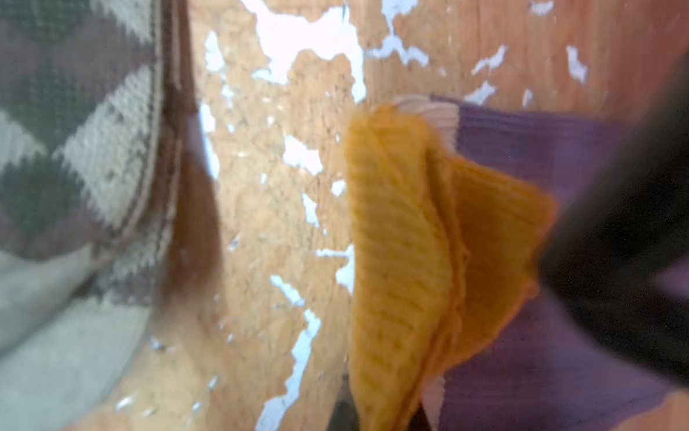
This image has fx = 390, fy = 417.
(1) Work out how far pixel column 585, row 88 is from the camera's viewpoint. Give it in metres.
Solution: Roughly 0.110 m
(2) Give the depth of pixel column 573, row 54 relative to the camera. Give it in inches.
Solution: Roughly 4.2 in
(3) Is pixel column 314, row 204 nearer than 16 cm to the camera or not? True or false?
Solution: True
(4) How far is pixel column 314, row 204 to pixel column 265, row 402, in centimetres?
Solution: Roughly 4.8 cm
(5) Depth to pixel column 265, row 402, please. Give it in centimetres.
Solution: Roughly 10.4 cm
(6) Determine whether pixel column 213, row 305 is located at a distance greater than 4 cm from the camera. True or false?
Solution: True
